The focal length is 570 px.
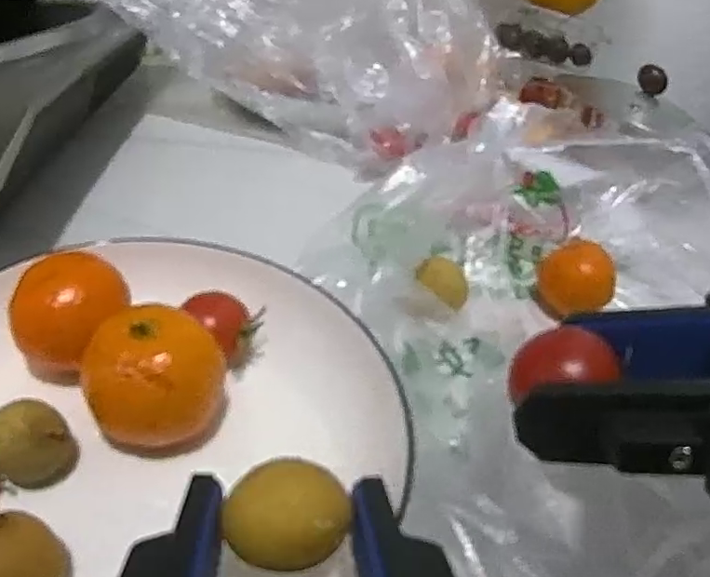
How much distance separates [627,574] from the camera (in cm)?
16.2

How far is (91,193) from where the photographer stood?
1.036 feet

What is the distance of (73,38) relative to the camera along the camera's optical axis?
12.28 inches

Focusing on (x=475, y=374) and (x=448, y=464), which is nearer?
(x=448, y=464)

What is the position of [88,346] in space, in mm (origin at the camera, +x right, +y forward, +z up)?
(-79, 157, -16)

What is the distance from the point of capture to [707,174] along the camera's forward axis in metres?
0.291

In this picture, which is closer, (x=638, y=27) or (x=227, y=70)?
(x=227, y=70)

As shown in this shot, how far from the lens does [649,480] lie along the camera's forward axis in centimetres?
20.1

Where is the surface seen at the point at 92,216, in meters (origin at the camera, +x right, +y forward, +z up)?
(-0.145, 0.294, 0.043)

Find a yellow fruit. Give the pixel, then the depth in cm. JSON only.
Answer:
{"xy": [286, 514], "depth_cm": 10.4}

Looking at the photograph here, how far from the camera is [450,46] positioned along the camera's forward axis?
38.3cm

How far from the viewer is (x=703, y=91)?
28.66 inches

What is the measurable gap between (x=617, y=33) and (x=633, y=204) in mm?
509

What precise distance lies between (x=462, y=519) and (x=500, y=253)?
0.558ft

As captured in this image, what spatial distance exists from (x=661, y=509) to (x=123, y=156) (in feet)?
1.218

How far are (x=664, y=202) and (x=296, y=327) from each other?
0.237m

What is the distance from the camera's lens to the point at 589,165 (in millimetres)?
305

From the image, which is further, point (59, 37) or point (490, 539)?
point (59, 37)
